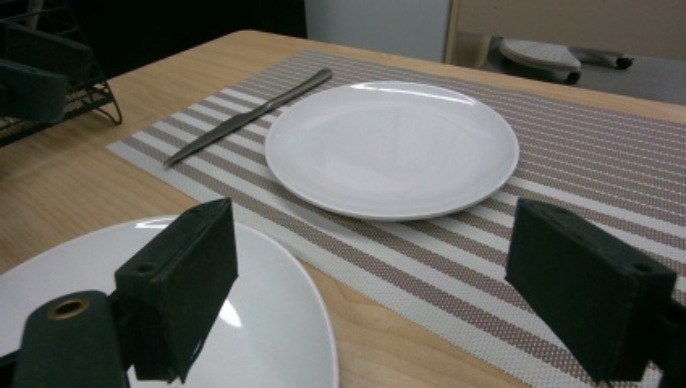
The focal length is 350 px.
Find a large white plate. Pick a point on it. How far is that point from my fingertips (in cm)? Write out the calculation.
Where the fingertips would meet: pixel (369, 214), depth ≈ 11.2 cm
Large white plate: pixel (392, 151), depth ≈ 29.5 cm
Ahead = object depth - fingertip depth = 29.5 - 11.2 = 18.3 cm
Right of the fingertips ≈ 3.3 cm
Down from the fingertips ≈ -4.2 cm
Straight-line distance = √(ahead² + right² + down²) = √(18.3² + 3.3² + (-4.2)²) = 19.1 cm
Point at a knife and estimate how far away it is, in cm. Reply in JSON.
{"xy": [241, 118], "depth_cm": 35.1}
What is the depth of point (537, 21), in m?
1.216
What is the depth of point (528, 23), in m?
1.238
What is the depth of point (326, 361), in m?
0.147
